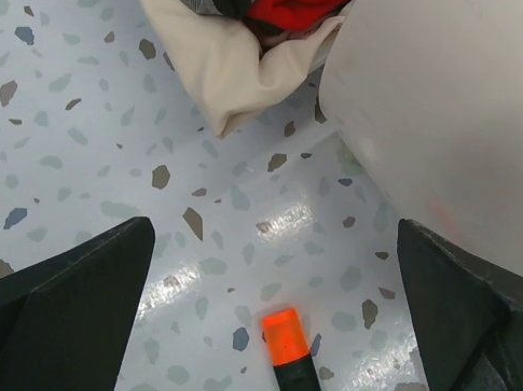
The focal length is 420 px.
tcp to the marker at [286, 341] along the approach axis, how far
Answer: 1.6 cm
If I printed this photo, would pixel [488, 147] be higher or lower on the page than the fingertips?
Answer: higher
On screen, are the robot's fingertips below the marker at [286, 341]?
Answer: no
